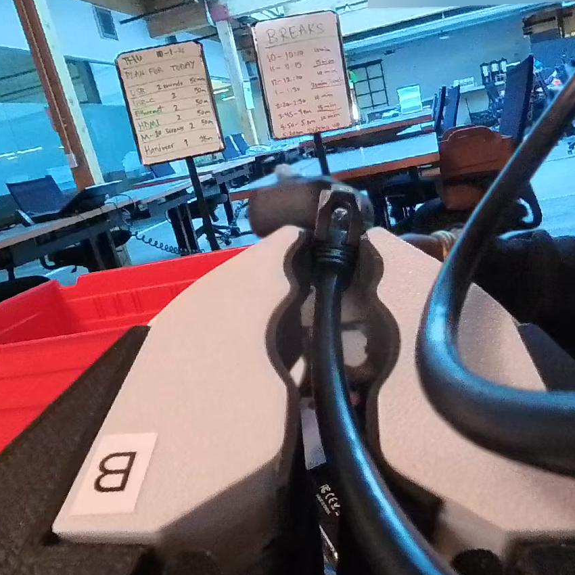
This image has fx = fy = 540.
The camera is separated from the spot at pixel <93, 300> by 611 mm.
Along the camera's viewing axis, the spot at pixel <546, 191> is 4023 mm out.
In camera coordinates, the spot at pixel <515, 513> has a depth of 63 mm.
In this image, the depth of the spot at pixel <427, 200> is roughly 2275 mm.
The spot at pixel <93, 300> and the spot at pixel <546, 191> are 4156 mm apart.
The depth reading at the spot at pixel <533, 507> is 63 mm.
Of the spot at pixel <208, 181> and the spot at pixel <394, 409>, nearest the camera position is the spot at pixel <394, 409>.
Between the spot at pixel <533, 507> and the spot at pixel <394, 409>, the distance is 22 mm.
